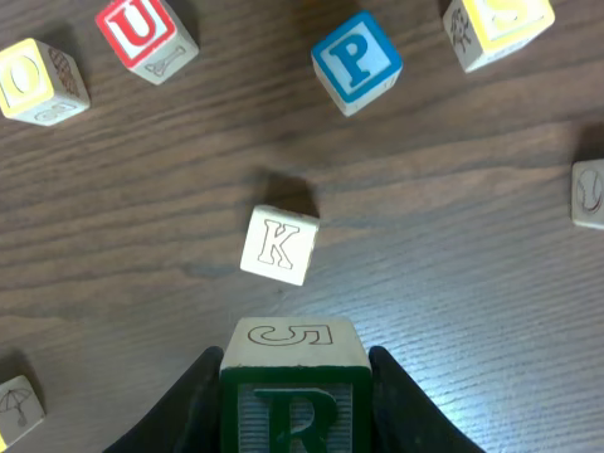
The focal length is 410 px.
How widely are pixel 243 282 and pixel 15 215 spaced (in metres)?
0.138

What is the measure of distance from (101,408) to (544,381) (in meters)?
0.244

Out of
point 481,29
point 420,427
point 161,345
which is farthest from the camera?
point 161,345

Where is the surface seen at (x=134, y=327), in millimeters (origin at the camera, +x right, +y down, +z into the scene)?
(-95, 57, 228)

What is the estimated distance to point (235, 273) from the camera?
0.718ft

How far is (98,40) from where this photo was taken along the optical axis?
214mm

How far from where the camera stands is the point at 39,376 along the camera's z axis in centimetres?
23.6

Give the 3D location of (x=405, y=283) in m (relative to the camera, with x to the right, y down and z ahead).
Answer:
(0.053, 0.029, 0.212)

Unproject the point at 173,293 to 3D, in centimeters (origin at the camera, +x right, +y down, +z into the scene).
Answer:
(-7.1, 3.7, 22.3)

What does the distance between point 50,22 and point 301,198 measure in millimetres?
167

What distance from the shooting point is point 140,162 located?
218 millimetres

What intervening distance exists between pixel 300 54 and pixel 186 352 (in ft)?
0.560

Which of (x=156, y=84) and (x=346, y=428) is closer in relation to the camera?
(x=346, y=428)

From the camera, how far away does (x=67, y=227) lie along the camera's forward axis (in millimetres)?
225

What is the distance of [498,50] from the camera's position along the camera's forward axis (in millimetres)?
174

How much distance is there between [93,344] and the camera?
23.1 centimetres

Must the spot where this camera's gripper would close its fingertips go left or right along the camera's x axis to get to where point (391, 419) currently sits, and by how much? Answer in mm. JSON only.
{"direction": "right", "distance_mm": 18}

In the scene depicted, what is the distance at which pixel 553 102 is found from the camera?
0.198 meters

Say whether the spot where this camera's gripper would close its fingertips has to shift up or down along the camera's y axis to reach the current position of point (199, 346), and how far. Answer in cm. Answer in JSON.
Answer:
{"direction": "down", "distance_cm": 3.3}

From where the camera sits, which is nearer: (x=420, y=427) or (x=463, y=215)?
(x=420, y=427)

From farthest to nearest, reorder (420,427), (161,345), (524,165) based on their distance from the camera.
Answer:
(161,345) > (524,165) > (420,427)

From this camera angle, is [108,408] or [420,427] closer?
[420,427]

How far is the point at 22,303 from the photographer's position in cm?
23.3

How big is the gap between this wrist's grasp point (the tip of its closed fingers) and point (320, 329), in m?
0.013

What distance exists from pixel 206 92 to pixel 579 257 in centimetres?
20.4

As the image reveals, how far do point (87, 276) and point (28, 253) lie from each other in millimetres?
39

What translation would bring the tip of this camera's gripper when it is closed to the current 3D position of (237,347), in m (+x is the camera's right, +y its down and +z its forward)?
(-0.009, -0.009, -0.012)
